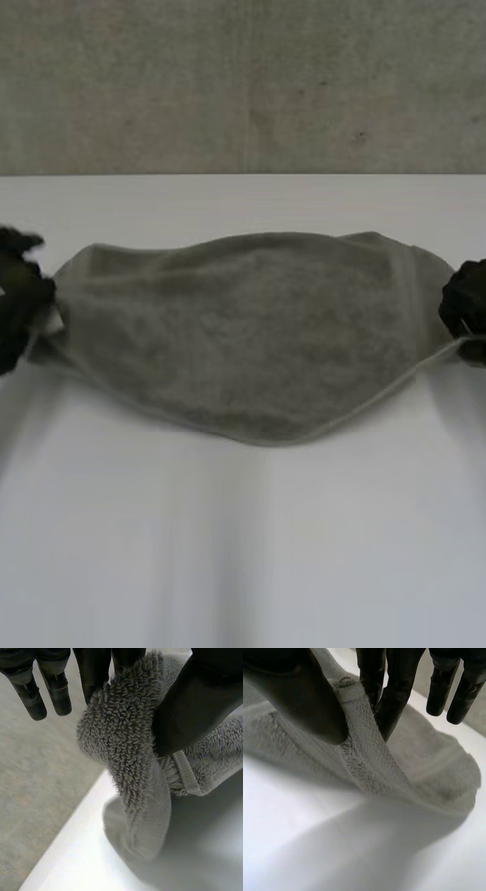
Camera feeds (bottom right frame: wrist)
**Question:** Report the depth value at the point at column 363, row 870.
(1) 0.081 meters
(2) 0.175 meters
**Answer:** (2) 0.175 meters

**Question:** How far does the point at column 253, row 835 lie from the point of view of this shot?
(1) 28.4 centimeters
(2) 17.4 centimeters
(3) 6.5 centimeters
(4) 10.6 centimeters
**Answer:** (2) 17.4 centimeters

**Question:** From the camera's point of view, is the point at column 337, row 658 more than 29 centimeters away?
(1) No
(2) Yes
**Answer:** (2) Yes

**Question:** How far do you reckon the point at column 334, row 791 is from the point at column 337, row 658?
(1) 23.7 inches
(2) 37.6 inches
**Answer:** (1) 23.7 inches

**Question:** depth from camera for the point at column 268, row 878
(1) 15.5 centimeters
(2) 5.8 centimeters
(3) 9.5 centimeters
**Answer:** (1) 15.5 centimeters

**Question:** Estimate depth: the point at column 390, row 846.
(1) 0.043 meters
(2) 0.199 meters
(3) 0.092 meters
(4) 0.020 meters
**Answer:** (2) 0.199 meters

